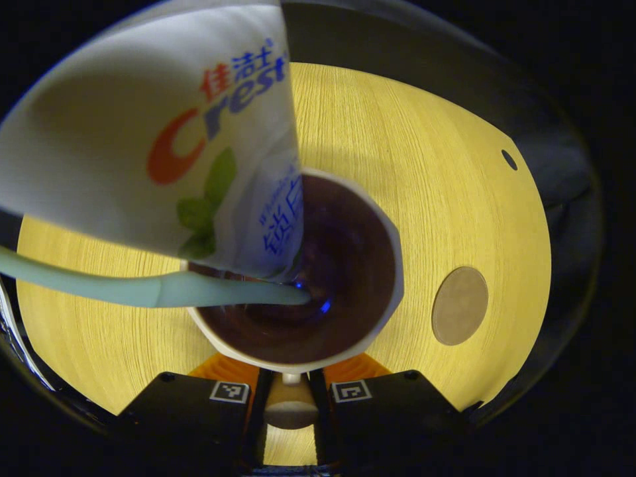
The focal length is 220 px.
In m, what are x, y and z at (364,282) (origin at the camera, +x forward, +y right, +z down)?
(0.112, 0.026, 0.027)

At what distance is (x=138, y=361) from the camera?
0.12 metres

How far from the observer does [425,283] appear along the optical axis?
185mm

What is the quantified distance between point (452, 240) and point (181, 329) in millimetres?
290

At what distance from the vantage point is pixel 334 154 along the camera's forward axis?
20.6cm

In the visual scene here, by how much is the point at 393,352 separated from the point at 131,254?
0.914ft

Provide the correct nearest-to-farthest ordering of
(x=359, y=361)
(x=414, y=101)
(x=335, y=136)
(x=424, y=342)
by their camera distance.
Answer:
(x=359, y=361)
(x=424, y=342)
(x=335, y=136)
(x=414, y=101)

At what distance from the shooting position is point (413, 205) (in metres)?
0.20

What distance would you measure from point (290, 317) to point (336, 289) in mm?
40

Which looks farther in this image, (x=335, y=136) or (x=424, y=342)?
(x=335, y=136)

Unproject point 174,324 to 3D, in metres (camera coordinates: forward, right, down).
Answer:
(0.142, -0.125, 0.087)

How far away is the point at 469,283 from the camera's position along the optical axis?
0.639 feet

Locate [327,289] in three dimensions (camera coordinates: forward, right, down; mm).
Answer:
(149, 7, 41)

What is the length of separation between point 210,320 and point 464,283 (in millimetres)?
245

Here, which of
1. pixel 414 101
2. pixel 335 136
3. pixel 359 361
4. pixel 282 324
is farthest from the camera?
pixel 414 101

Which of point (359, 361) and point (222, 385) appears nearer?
point (222, 385)

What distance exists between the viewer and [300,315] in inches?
5.57

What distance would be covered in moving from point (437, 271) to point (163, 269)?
0.27 meters

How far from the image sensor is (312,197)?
0.11 m

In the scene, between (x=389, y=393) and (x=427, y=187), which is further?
(x=427, y=187)

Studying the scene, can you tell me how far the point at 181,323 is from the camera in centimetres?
14.4

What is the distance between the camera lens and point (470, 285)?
19.4 cm

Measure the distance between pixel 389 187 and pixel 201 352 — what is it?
0.828 feet
